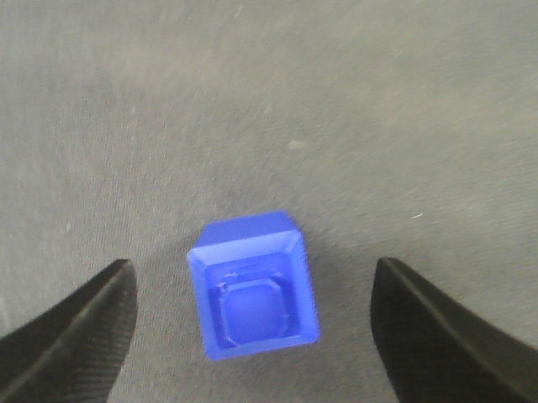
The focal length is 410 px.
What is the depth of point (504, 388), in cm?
6.2
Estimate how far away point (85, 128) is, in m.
0.230
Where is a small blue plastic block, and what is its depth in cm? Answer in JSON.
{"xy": [247, 260], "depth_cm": 16.8}
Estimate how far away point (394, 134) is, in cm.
23.6
